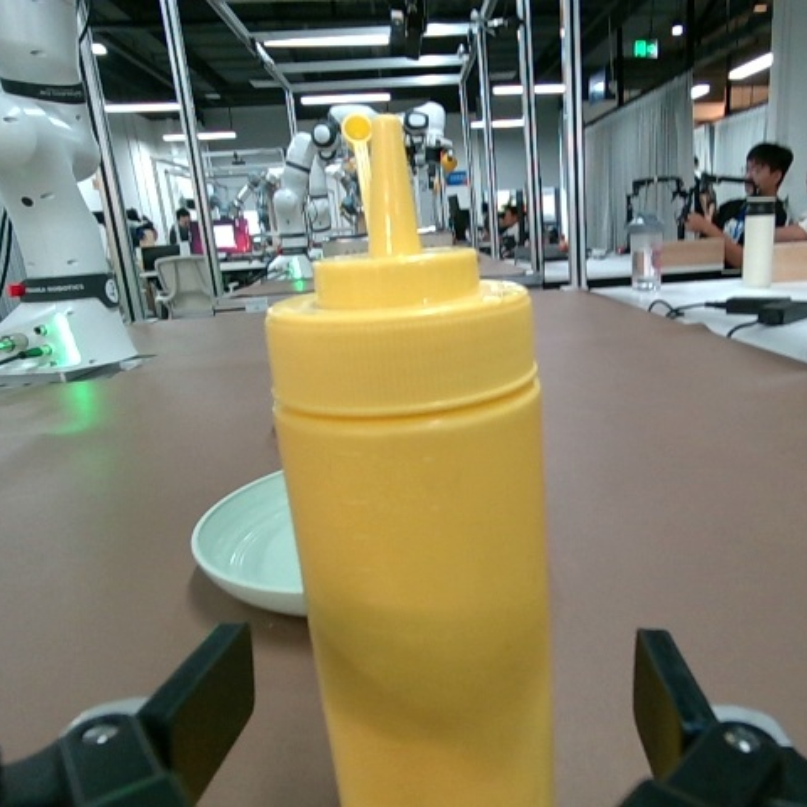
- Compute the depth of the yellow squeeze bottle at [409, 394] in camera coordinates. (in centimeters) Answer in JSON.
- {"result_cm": 12.7}
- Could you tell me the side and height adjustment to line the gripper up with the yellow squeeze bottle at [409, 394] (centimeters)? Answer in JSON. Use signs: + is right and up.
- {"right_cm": -0.6, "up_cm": 6.6}
